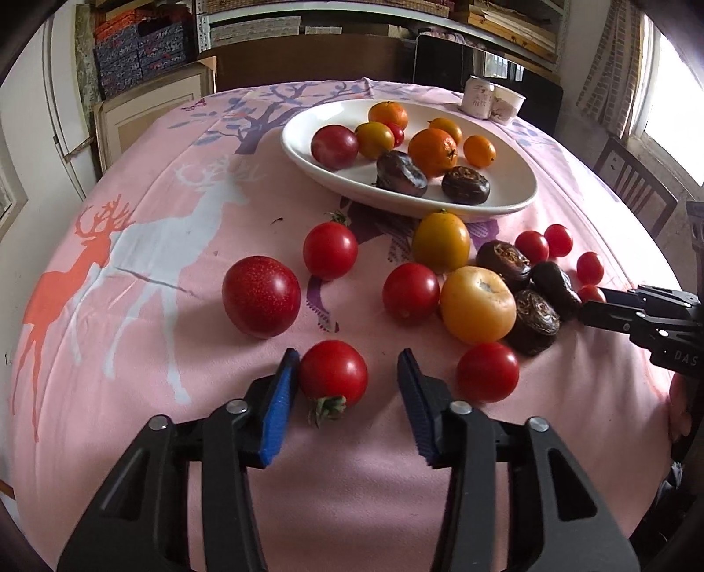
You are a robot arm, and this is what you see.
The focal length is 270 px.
I want the one farther from the camera, pixel (465, 248) or pixel (464, 329).
Answer:
pixel (465, 248)
I want the one farther from the camera, pixel (253, 352) or pixel (531, 455).
Answer:
pixel (253, 352)
I want the one farther from the camera, pixel (442, 205) or pixel (148, 197).
Answer:
pixel (148, 197)
distance camera pixel (153, 110)
No need to be exact.
Answer:
75 cm
